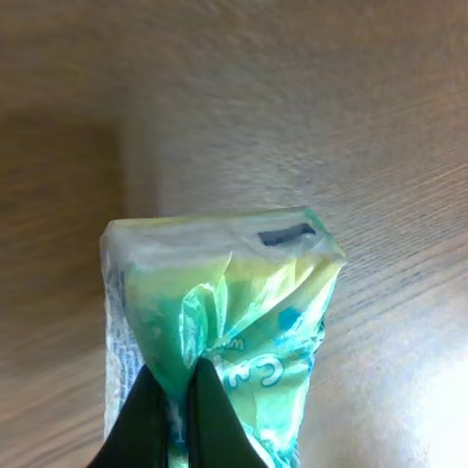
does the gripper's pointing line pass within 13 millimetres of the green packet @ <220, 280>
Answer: no
